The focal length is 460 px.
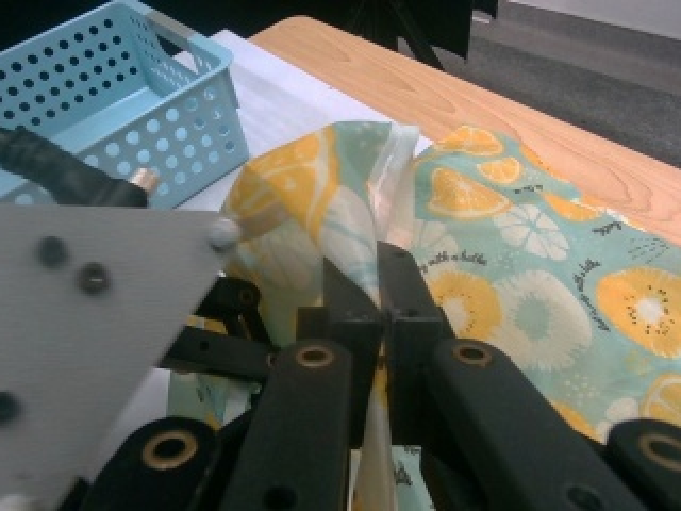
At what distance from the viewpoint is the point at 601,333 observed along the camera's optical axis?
0.21 m

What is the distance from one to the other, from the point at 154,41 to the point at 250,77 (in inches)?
3.58

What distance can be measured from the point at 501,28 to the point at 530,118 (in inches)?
58.72

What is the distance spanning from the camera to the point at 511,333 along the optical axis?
0.22 meters

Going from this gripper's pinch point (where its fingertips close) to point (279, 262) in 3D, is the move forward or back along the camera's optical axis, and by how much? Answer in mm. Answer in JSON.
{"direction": "forward", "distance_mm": 21}

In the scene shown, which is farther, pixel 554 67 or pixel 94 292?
pixel 554 67

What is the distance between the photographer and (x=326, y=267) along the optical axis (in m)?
0.10

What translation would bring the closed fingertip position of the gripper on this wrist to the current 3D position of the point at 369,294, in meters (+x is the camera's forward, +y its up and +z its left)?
(-0.022, 0.001, -0.001)

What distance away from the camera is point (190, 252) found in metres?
0.08

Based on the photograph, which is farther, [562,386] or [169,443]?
[562,386]

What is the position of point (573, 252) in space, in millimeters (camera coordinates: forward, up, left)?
(246, 2, -122)

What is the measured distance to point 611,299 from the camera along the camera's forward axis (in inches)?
8.99

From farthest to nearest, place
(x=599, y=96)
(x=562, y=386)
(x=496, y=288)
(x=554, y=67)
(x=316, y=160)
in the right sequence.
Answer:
(x=554, y=67) > (x=599, y=96) > (x=496, y=288) > (x=562, y=386) > (x=316, y=160)

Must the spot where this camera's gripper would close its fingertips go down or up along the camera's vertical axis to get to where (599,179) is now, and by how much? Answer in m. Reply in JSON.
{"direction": "up", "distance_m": 0.061}

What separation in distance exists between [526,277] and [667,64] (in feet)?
5.01

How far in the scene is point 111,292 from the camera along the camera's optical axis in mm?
77

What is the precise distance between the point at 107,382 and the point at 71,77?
0.44 metres

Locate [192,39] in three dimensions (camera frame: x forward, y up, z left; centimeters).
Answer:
(33.6, 16.0, 10.9)

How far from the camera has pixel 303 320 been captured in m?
0.09

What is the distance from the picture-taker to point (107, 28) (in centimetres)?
41.7

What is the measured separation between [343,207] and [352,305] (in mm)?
30

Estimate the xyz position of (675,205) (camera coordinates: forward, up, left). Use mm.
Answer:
(303, 32, -215)

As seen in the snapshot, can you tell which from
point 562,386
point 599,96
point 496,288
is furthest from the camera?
point 599,96

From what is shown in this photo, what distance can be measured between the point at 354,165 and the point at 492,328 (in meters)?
0.13

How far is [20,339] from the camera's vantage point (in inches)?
2.70

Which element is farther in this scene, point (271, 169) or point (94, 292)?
point (271, 169)

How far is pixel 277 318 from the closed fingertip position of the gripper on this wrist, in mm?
43
